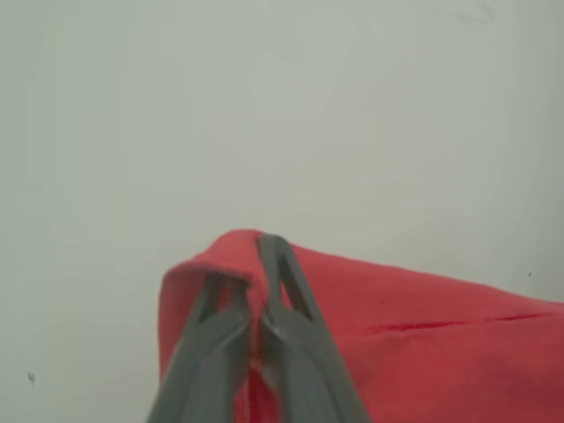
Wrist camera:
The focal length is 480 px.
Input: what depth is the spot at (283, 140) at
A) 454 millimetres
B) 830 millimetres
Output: A
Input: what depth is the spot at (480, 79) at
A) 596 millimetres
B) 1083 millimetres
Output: A
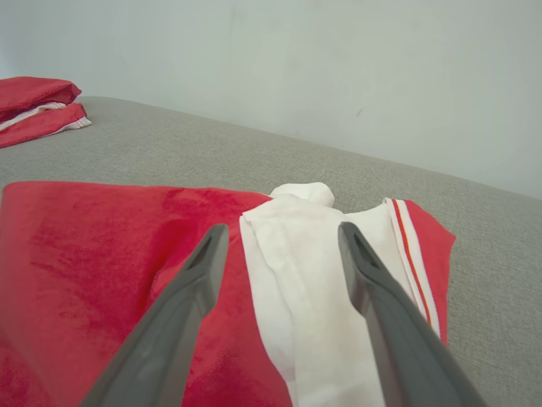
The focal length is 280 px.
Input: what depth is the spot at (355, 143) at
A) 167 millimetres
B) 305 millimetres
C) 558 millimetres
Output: C
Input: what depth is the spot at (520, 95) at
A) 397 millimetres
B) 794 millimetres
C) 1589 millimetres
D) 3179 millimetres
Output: A
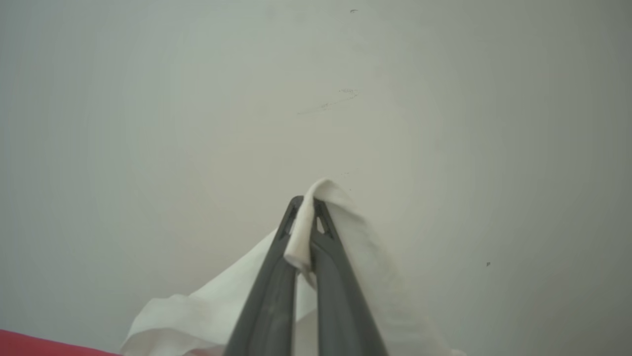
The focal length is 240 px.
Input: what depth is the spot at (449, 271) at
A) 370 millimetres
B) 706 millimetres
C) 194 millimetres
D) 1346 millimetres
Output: A
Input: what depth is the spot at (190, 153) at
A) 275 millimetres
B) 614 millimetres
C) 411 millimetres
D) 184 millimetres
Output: C
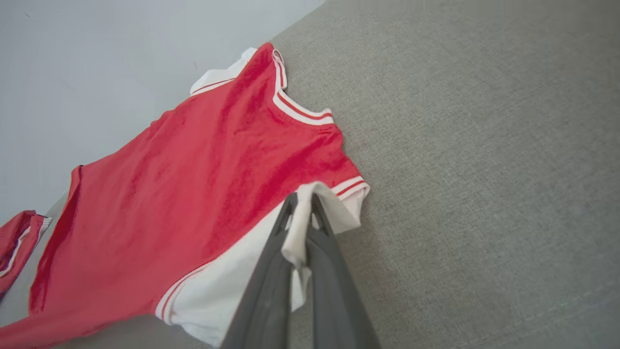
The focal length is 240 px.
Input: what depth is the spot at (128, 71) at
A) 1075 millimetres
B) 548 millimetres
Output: B
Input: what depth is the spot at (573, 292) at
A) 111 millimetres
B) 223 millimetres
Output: A
